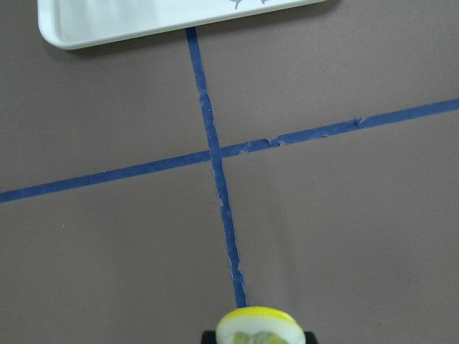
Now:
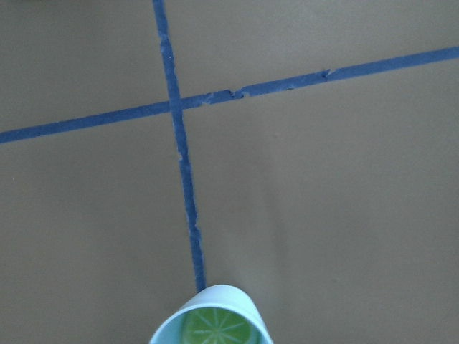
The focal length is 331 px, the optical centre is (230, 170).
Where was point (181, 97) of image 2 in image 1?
[220, 146]
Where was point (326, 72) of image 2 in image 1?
[358, 120]
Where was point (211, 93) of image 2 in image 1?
[249, 142]
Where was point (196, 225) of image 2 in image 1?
[238, 268]
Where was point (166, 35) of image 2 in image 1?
[204, 90]
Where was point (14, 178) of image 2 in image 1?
[64, 226]
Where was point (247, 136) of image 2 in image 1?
[285, 182]
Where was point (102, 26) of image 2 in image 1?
[146, 83]
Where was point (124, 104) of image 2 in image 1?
[167, 154]
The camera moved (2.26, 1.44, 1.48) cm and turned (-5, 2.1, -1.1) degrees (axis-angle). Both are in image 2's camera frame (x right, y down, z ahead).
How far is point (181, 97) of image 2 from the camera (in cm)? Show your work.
In image 1: (220, 146)
Lens distortion: small
Without the rotation = (220, 146) rotated by (5, -2.1, 1.1) degrees = (208, 116)
Disparity in x = 208 - 181 = 27 px
Pixels from centre = 208 - 230 = -22 px
Depth = (focal length * move right - pixels from centre * move ahead) / disparity = (331 * 2.26 - (-22) * 1.48) / 27 = (748.06 - (-32.56)) / 27 = 780.62 / 27 = 28.9 cm
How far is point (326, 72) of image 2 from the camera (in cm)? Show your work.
In image 1: (358, 120)
Lens distortion: small
Without the rotation = (358, 120) rotated by (5, -2.1, 1.1) degrees = (347, 93)
Disparity in x = 347 - 326 = 21 px
Pixels from centre = 347 - 230 = 117 px
Depth = (focal length * move right - pixels from centre * move ahead) / disparity = (331 * 2.26 - 117 * 1.48) / 21 = (748.06 - 173.16) / 21 = 574.9 / 21 = 27.4 cm
